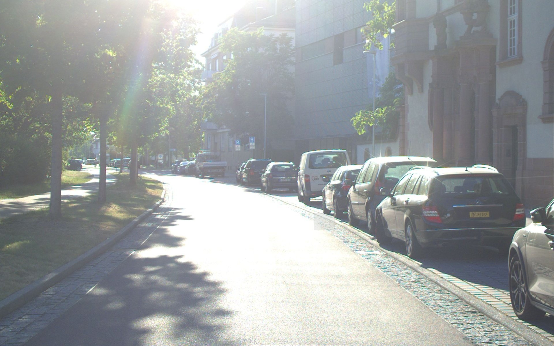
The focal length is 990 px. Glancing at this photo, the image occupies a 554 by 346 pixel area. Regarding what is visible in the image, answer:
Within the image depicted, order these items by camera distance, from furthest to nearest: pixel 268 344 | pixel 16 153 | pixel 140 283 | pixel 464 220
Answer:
pixel 16 153, pixel 464 220, pixel 140 283, pixel 268 344

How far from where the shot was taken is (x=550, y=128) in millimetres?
27394

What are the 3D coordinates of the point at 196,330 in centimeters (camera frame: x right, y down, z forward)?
(-69, 142, 878)

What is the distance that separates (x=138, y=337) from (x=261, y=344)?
3.67 ft

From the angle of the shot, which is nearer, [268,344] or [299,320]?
[268,344]

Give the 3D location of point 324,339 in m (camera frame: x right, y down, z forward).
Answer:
(0.42, 1.43, 8.37)

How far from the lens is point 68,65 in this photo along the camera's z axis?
63.7 feet

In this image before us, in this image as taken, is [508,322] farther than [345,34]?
No

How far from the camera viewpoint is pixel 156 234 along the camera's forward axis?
65.9 ft

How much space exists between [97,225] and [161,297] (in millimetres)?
9589

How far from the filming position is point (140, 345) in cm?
799

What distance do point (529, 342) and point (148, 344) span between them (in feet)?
10.9

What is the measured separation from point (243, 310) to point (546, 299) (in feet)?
9.71

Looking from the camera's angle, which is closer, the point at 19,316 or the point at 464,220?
the point at 19,316

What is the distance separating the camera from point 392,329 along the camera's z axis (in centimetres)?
910

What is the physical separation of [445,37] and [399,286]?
25.3m

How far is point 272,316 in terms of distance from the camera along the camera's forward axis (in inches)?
375

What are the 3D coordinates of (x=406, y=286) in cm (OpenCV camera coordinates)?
(165, 146, 1240)

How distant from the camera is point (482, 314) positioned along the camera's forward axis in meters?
10.4

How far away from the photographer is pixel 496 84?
3093cm

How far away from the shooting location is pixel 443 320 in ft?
31.7

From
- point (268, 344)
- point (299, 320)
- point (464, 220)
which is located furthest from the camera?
point (464, 220)

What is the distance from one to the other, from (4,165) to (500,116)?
1878cm
